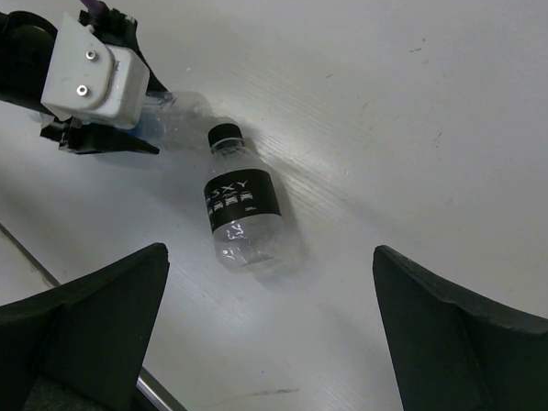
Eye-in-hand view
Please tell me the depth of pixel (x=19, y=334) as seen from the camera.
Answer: It's 0.068 meters away.
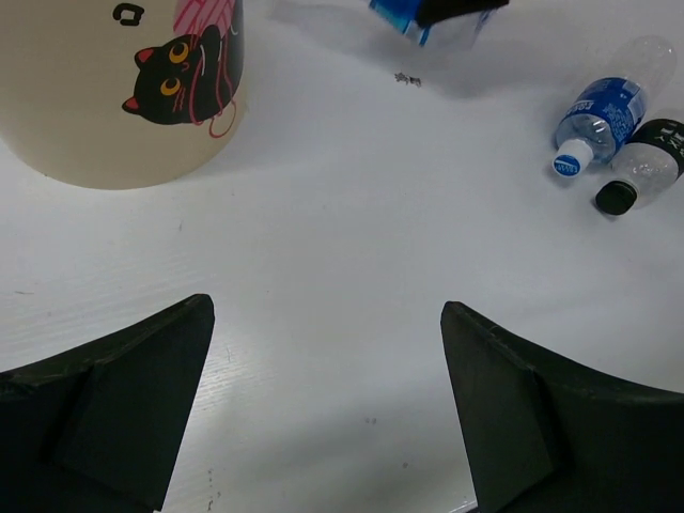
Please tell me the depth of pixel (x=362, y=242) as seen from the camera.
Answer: It's 0.359 meters away.
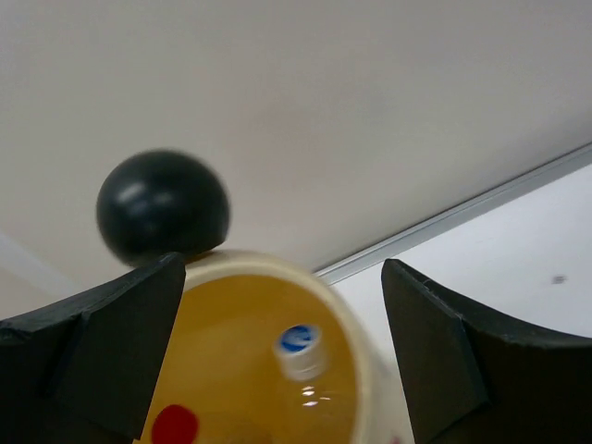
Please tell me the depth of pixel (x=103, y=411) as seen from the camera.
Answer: It's 0.091 meters away.
